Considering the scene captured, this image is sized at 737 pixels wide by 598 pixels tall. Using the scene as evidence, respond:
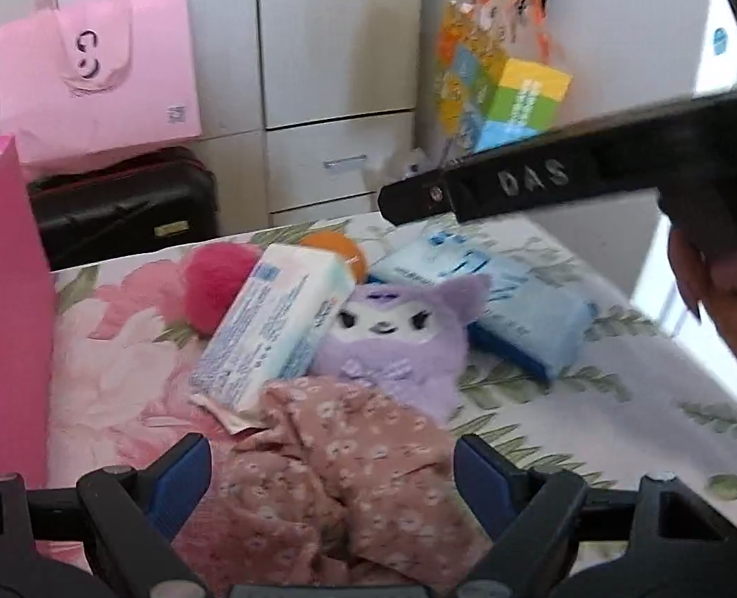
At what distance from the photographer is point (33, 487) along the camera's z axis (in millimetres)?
163

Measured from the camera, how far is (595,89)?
0.63 meters

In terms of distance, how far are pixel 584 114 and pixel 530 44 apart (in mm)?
128

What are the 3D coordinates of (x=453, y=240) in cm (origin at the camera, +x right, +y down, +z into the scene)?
(5.3, -3.6, 31.9)

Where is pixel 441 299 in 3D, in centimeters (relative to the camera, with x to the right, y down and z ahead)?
(3.4, 0.0, 24.3)

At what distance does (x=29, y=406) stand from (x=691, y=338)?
3.016 ft

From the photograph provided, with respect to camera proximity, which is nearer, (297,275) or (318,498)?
(318,498)

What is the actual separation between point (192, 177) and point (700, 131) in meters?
0.75

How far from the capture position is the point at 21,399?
6.89 inches

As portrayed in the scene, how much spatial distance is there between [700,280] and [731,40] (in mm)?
543

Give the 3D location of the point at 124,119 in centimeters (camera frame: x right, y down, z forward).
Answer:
(-35.4, -27.0, 67.9)

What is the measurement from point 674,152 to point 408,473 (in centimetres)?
12.6

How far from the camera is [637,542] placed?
69 mm

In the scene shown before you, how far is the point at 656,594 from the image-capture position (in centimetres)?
5.5

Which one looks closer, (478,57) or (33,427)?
(33,427)

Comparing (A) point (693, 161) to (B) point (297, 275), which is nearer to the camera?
(A) point (693, 161)

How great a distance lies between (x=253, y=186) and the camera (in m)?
1.02

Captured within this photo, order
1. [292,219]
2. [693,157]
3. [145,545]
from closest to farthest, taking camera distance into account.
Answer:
[145,545], [693,157], [292,219]

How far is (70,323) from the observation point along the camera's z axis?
0.869 feet

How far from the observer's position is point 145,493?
9.6 centimetres

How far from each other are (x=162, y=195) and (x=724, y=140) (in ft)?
2.41

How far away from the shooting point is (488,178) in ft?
0.47

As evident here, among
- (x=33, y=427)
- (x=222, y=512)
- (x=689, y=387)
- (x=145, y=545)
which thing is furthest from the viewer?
(x=689, y=387)
